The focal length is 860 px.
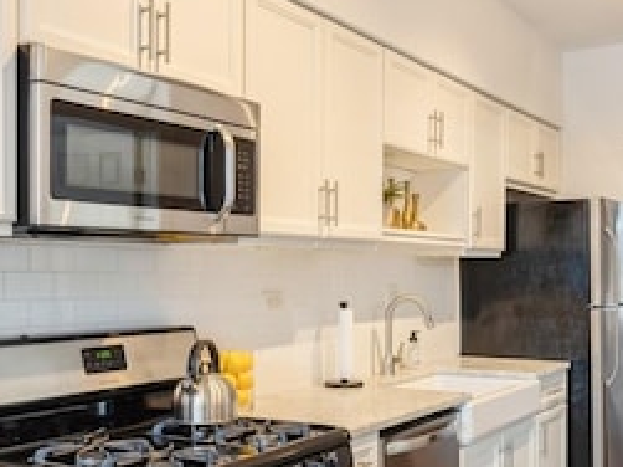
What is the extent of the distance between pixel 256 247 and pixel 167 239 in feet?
2.21

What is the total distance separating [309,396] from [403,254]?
1.03m

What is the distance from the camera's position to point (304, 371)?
3.38 meters

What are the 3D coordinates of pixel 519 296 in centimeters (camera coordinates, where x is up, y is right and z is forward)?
(-34, 113, 454)

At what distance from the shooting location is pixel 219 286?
3.01 m

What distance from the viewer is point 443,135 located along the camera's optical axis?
12.7ft

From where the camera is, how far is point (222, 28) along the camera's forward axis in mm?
2594

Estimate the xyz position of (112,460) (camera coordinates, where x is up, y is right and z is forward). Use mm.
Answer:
(-538, -463, 2041)

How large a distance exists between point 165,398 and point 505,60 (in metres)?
2.80

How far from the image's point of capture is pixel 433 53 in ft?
12.5

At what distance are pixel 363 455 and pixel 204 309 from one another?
0.75 m

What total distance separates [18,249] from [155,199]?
16.0 inches

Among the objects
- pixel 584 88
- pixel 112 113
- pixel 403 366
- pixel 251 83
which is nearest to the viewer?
pixel 112 113

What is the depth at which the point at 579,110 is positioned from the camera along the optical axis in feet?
17.6

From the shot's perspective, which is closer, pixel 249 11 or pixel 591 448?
pixel 249 11

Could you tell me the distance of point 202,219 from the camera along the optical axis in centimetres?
237

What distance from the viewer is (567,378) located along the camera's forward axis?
4333 mm

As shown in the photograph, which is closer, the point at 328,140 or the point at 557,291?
the point at 328,140

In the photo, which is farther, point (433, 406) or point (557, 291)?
point (557, 291)

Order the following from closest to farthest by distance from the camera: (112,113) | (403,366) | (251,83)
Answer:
(112,113), (251,83), (403,366)

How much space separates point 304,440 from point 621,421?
2912mm

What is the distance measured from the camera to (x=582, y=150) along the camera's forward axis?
17.5ft

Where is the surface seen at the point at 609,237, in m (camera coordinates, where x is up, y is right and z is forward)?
(-0.02, 1.58, 4.47)
